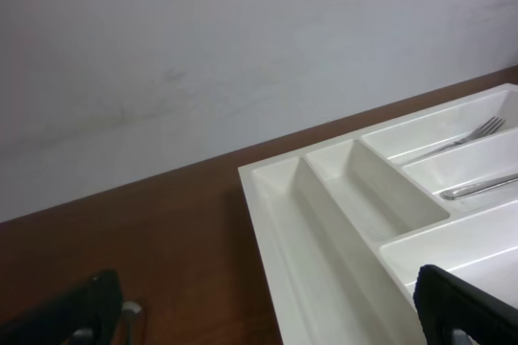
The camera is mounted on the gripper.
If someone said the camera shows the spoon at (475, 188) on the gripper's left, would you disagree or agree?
disagree
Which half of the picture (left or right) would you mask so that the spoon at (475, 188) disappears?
right
